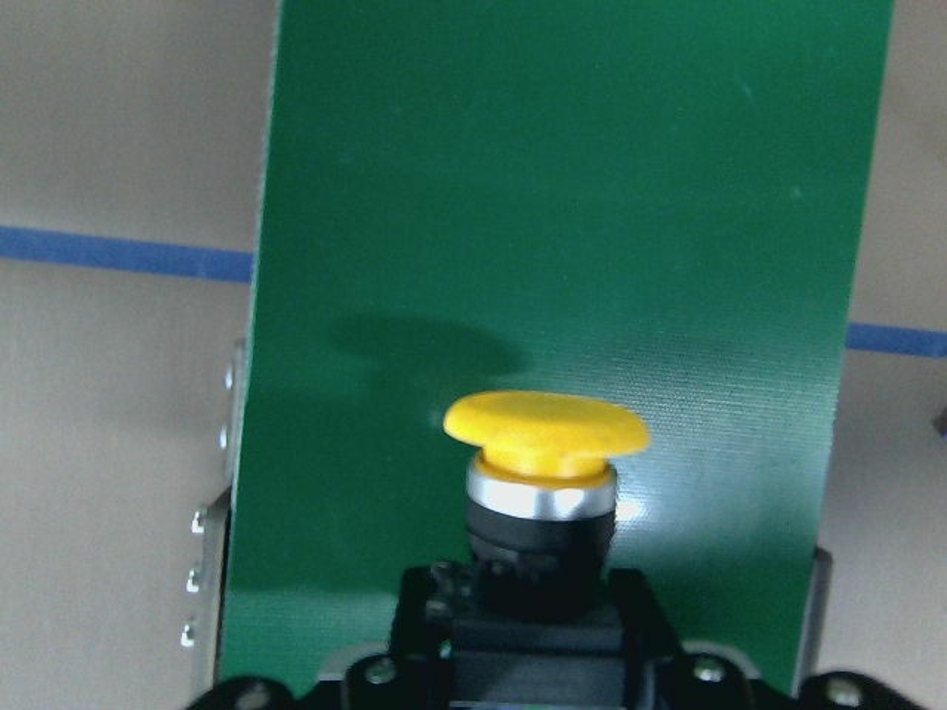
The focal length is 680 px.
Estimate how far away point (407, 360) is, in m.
0.162
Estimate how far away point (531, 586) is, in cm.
13.2
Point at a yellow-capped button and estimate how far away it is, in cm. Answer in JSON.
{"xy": [537, 437], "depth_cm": 13.3}
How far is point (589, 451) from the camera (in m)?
0.134
